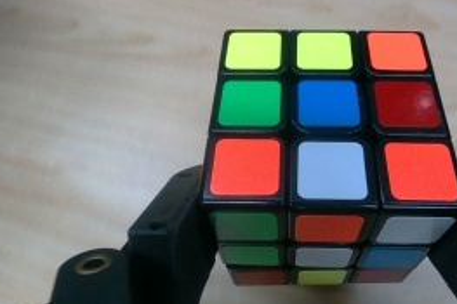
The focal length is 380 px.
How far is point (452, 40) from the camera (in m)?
0.227
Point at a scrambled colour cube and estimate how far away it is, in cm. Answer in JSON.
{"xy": [331, 146], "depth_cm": 7.4}
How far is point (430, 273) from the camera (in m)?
0.154
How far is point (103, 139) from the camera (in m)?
0.185
